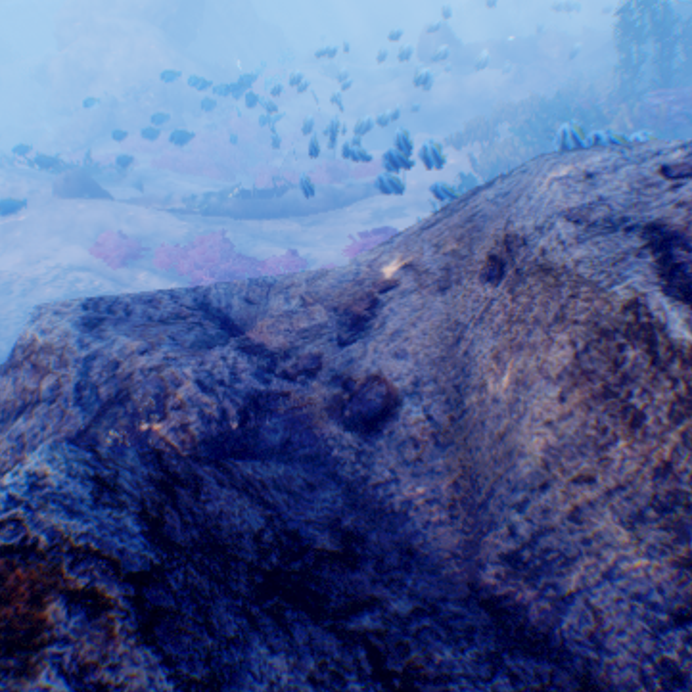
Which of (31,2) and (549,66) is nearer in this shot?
(549,66)

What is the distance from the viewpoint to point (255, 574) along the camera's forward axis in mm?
2886

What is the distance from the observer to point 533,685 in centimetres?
291

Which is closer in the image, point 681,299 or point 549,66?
point 681,299

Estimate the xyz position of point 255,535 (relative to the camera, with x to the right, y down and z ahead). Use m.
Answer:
(-0.46, 0.91, 3.05)

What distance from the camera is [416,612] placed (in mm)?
3070

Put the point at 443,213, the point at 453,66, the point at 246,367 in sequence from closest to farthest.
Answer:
1. the point at 246,367
2. the point at 443,213
3. the point at 453,66

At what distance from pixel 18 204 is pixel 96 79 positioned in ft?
67.0

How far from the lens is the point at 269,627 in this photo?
8.88 feet

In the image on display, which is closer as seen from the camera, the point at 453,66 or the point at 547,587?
the point at 547,587

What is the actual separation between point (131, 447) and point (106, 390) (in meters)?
1.43

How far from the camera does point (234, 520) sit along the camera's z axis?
3.03 metres

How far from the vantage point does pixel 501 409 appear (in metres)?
3.68

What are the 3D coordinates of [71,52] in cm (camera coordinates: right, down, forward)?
(-1535, -1646, 3112)

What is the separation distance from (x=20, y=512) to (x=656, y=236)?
11.4ft

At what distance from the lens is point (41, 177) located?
19216mm

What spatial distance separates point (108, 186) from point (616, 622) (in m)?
19.5

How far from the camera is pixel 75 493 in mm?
2511

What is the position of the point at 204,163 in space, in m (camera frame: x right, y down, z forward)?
(-5.62, -7.20, 22.94)

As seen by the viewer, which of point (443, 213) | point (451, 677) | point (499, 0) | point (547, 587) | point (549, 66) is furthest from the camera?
point (499, 0)

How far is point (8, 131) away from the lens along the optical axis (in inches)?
1365

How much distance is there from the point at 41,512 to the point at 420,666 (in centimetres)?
172

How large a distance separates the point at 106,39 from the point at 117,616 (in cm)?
3615
